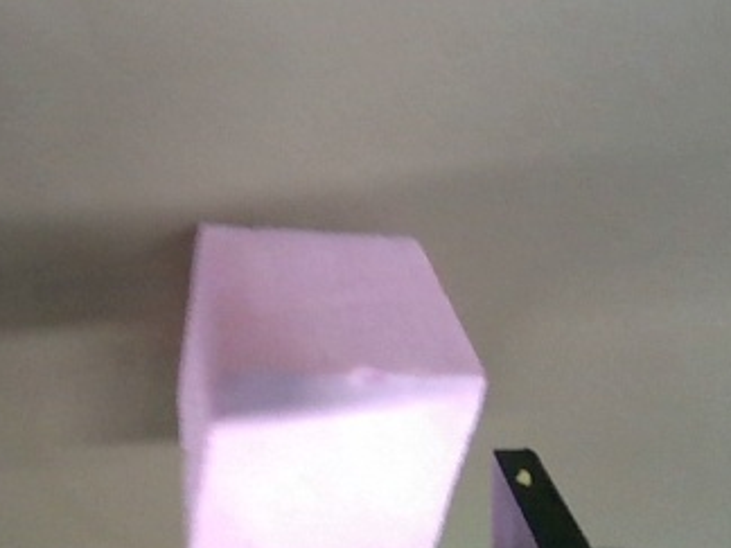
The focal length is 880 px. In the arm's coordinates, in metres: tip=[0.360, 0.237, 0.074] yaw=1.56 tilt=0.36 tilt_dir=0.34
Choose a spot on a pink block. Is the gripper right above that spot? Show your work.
Pink block: pixel (330, 377)
Where the gripper would land: (226, 369)
Gap right in the picture ~ 0.022 m
Gap up in the picture ~ -0.002 m
Picture right, in the arm's axes = (cos(yaw), sin(yaw)) = (cos(1.56), sin(1.56)) = (0.011, 1.000)
Picture up, in the arm's axes = (-sin(yaw), cos(yaw)) = (-1.000, 0.011)
Move = gap right * picture right + gap up * picture up = 0.022 * (0.011, 1.000) + (-0.002) * (-1.000, 0.011) = (0.002, 0.022) m
Target = tip + move = (0.360, 0.237) + (0.002, 0.022) = (0.362, 0.259) m
Distance to move = sqrt(0.002**2 + 0.022**2) = 0.022 m
Lined up (within 0.02 m)? 0.022 >= 0.02, so no
